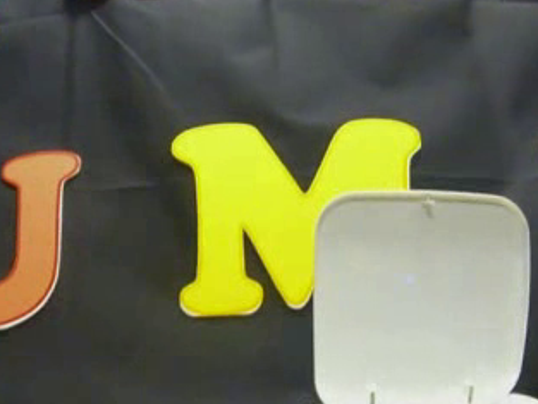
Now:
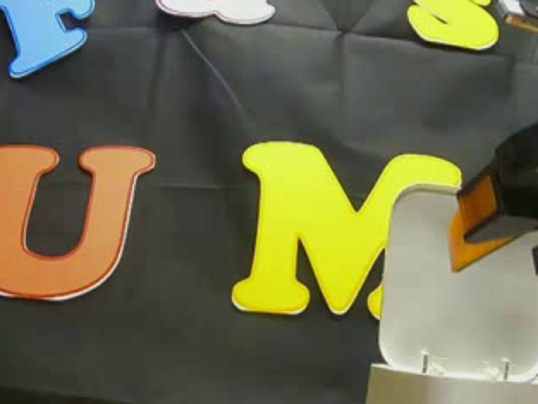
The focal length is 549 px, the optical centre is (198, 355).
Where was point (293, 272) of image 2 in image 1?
[241, 268]
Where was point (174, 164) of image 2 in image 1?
[101, 164]
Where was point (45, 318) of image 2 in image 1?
out of view
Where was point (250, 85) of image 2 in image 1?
[171, 63]
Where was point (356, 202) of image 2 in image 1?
[303, 181]
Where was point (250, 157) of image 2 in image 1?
[180, 146]
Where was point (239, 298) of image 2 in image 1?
[188, 303]
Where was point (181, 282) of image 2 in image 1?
[125, 292]
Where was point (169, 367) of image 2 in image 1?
[125, 384]
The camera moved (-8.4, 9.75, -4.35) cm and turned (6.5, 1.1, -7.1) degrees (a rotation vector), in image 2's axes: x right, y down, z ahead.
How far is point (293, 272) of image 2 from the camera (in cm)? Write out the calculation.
Match in image 1: (241, 268)
Lens distortion: too large to triangulate
Estimated depth ≈ 80.3 cm
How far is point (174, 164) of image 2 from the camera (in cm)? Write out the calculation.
Match in image 1: (101, 164)
Lens distortion: too large to triangulate
Estimated depth ≈ 82.2 cm
